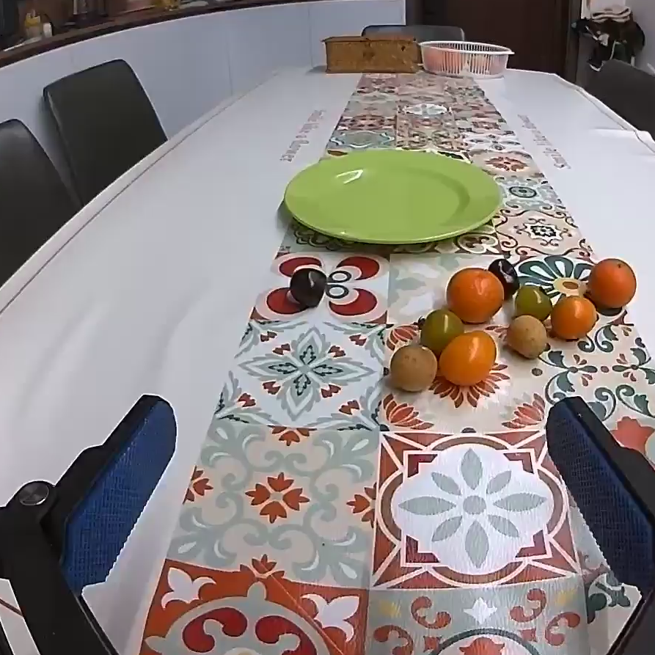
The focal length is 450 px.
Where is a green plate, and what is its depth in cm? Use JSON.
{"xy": [372, 194], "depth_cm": 47.8}
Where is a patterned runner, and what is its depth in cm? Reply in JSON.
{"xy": [375, 549], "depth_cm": 18.1}
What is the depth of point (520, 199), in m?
0.47
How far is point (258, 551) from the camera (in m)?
0.18
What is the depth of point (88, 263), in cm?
39.8
